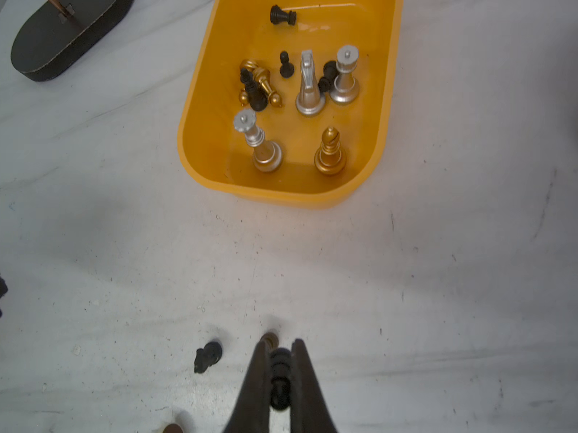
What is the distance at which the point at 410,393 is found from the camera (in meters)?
0.186

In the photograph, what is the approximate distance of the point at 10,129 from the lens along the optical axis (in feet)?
1.134

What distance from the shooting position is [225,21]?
0.791 feet

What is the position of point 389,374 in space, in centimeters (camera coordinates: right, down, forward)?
(7.7, 11.4, 19.1)

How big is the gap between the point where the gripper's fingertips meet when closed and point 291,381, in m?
0.014

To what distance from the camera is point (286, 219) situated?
23.4cm

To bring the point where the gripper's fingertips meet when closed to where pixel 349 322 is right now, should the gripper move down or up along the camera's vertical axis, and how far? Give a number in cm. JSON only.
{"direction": "down", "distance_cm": 3.2}

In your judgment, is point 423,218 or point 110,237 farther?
point 110,237

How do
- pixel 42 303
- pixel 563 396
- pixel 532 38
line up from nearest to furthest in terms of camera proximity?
1. pixel 563 396
2. pixel 532 38
3. pixel 42 303

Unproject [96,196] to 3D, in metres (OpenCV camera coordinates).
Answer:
(-0.234, -0.023, 0.286)

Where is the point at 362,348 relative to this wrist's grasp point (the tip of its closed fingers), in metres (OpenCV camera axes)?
(0.062, 0.049, 0.103)

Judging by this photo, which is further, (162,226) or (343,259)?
(162,226)

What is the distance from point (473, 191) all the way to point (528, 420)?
0.506ft

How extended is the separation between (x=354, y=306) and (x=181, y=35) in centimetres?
37.4

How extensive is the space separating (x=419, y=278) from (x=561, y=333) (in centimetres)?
9.4

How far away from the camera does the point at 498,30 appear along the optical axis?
237 mm

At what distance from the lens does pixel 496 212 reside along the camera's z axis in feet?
0.666

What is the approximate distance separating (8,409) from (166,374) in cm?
19.0

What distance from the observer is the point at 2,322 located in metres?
0.271

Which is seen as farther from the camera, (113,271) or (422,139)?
(113,271)

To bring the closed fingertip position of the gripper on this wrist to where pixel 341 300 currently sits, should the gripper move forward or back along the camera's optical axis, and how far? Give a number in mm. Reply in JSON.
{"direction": "forward", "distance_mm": 114}

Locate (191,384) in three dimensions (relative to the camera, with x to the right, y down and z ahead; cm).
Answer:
(-8.8, 14.2, 21.6)

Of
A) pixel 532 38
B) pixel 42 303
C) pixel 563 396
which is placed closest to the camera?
pixel 563 396

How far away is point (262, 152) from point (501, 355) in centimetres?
23.6

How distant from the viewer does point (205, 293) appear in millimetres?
233

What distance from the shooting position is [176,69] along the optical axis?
308 mm

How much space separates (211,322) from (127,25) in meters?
0.408
